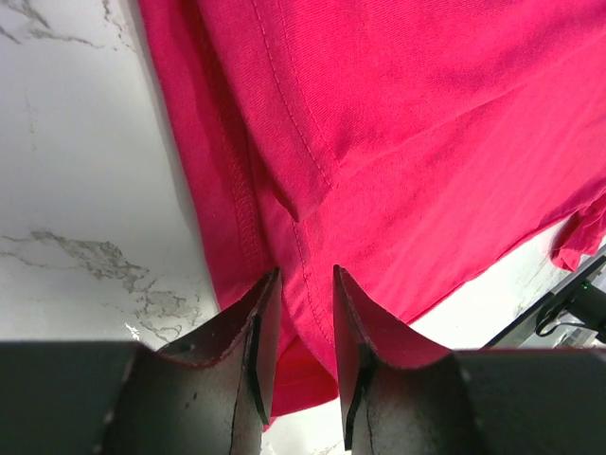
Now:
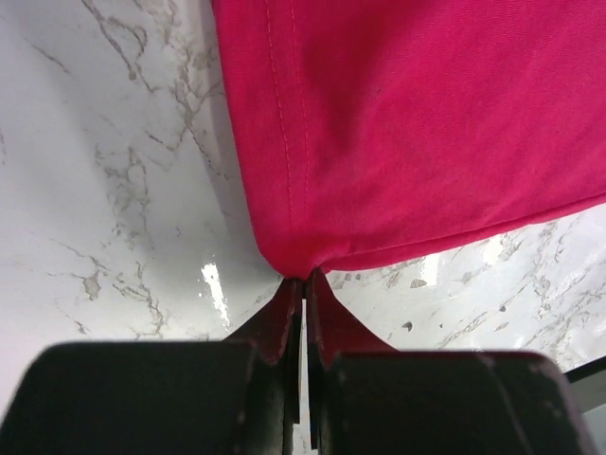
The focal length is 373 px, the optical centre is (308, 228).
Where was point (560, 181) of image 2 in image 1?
[426, 291]
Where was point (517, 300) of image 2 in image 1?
hidden
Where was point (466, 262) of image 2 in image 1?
hidden
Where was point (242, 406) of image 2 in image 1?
on the gripper
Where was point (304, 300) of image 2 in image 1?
on the gripper
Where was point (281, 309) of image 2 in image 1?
on the gripper
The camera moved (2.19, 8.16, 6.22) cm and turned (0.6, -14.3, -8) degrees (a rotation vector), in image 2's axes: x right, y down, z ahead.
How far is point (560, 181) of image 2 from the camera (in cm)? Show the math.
Same point in image 1: (426, 291)
Lens distortion: small
Without the rotation = (426, 291) rotated by (-0.6, 14.3, 8) degrees = (528, 328)
Disparity in y = 328 − 181 = 147 px
Pixels from centre = 328 − 228 = 100 px
Depth = (focal length × move down − pixels from centre × move ahead) ÷ disparity = (373 × 8.16 − 100 × 6.22) ÷ 147 = (3043.68 − 622) ÷ 147 = 2421.68 ÷ 147 = 16.5 cm
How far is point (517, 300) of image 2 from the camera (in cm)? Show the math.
Same point in image 1: hidden, so can't triangulate
Estimated depth ≈ 23.3 cm
